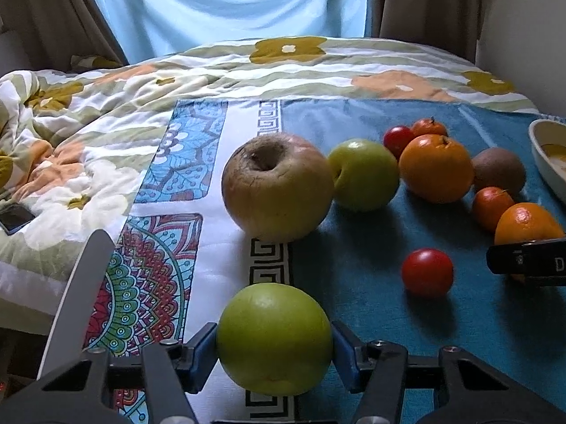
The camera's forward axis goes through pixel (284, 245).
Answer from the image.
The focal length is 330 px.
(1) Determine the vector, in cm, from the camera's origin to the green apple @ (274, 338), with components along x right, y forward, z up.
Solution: (0.0, 12.1, -3.1)
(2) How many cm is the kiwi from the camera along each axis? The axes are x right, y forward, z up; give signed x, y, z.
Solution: (18.9, 23.1, 7.4)
